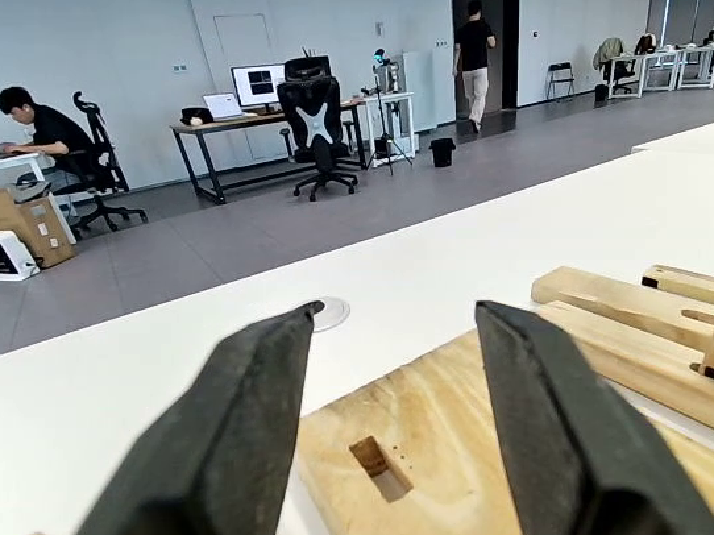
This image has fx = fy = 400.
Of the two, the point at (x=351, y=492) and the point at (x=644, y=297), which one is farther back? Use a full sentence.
In this photo, of the point at (x=351, y=492) and the point at (x=644, y=297), the more distant one is the point at (x=644, y=297).
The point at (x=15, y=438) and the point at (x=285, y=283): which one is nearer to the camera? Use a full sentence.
Depth-wise, of the point at (x=15, y=438) and the point at (x=285, y=283), the nearer is the point at (x=15, y=438).
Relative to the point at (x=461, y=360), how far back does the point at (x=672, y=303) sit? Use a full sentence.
In this image, the point at (x=672, y=303) is behind the point at (x=461, y=360) by roughly 1.6 inches.
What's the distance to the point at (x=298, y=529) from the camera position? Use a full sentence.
The point at (x=298, y=529) lies at roughly 7.0 inches from the camera.
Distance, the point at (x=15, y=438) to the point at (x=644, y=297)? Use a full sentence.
The point at (x=15, y=438) and the point at (x=644, y=297) sit about 17.8 inches from each other.
